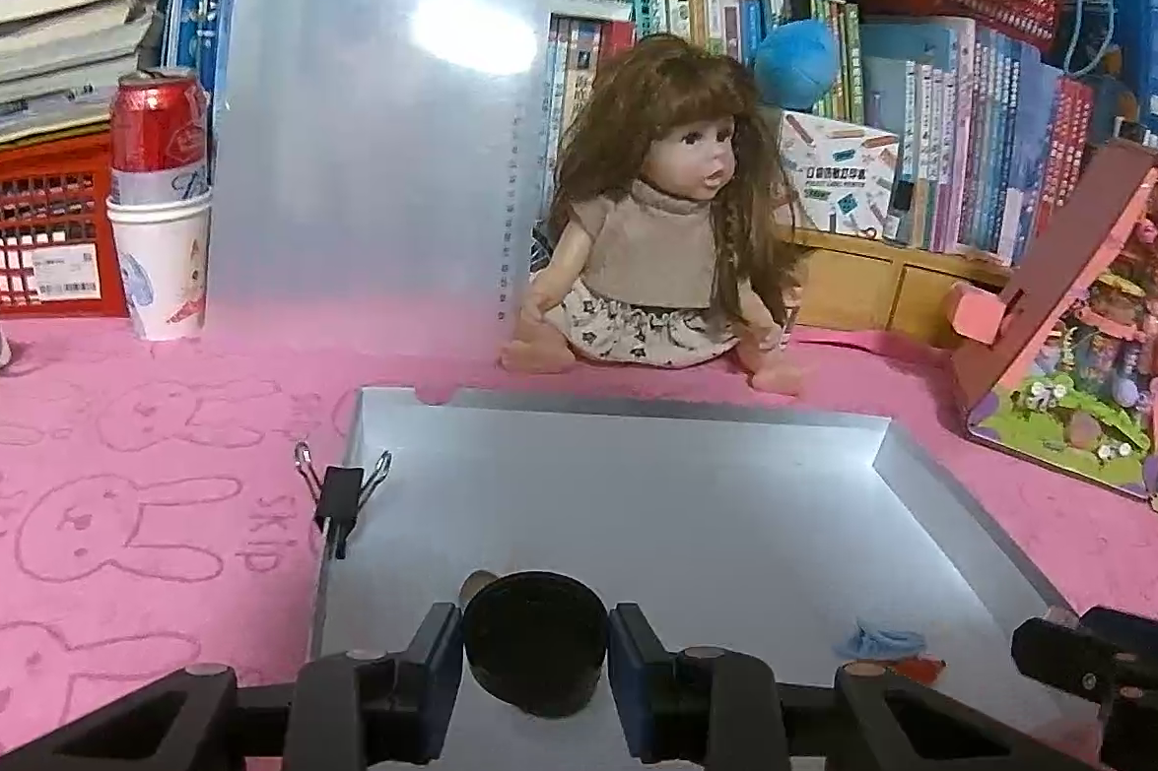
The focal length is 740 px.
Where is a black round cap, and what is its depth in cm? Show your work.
Pixel: (534, 642)
Edges: (514, 706), (552, 572)
Apparent size = √((552 - 514)² + (706 - 572)²) = 139 px
Real size ≈ 3.2 cm
Distance from the camera = focal length · real size / apparent size = 740 · 3.2 / 139 = 17.0 cm
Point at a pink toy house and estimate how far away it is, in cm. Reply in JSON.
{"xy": [1086, 337], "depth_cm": 41.6}
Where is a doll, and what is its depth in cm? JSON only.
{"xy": [662, 219], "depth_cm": 47.7}
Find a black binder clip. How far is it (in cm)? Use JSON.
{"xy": [342, 494], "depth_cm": 27.1}
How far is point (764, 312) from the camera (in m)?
0.49
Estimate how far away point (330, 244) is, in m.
0.47
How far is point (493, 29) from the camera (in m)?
0.45
